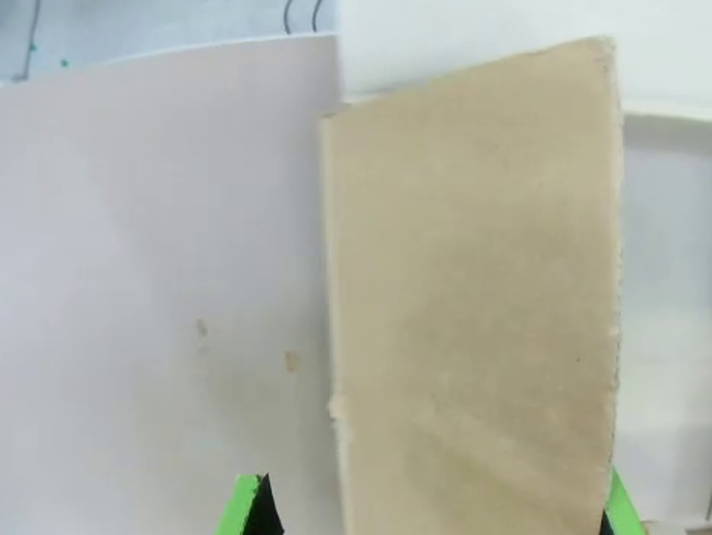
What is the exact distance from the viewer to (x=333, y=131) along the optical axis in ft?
0.664

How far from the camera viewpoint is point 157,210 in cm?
32.4

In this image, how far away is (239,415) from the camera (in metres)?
0.330

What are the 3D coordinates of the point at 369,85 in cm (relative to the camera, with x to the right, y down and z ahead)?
(0.5, -6.8, 20.0)

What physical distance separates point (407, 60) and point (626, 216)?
16.8 centimetres

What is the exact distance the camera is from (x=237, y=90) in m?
0.310

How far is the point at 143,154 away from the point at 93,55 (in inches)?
44.07

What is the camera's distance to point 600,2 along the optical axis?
0.178 m

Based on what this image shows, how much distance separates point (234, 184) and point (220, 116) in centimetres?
4.2

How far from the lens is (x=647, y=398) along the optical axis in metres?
0.293

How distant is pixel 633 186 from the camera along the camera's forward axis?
282mm

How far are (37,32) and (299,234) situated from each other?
1.367m

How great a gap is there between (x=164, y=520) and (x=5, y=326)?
18.5 centimetres

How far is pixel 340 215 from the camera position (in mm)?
200

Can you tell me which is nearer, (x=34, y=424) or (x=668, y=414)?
(x=668, y=414)

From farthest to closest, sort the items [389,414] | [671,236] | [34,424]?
[34,424] > [671,236] > [389,414]

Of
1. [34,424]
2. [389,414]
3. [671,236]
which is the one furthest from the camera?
[34,424]

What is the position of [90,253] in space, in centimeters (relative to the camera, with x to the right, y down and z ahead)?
(-17.4, -1.2, 33.3)

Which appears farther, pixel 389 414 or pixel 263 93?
pixel 263 93

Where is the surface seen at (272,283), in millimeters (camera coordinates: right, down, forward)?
(-49, 9, 318)

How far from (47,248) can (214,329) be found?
5.37 inches

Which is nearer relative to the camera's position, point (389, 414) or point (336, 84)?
point (389, 414)

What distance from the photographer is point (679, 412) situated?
0.952 ft
